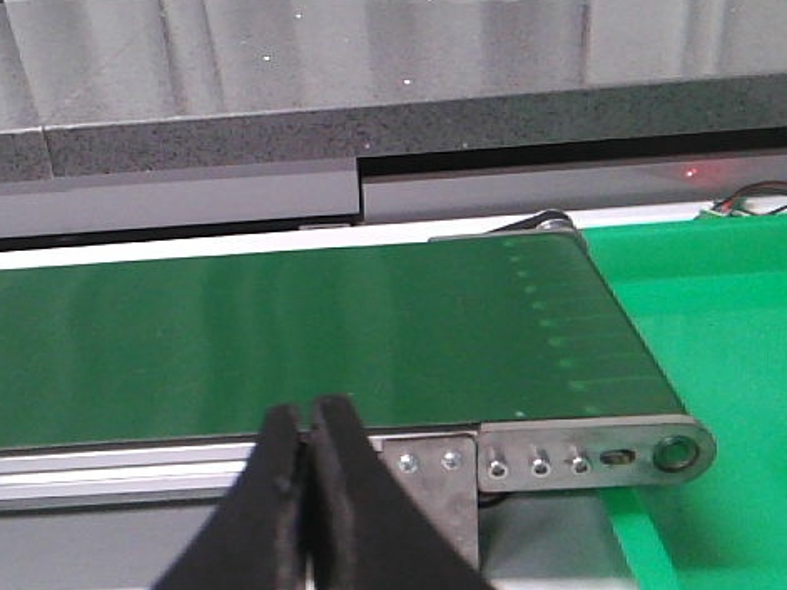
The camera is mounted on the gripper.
fingertip advance needed to reach the bright green tray located at column 731, row 300 = 33 centimeters.
L/R of the bright green tray located at column 731, row 300 w.r.t. gripper = Right.
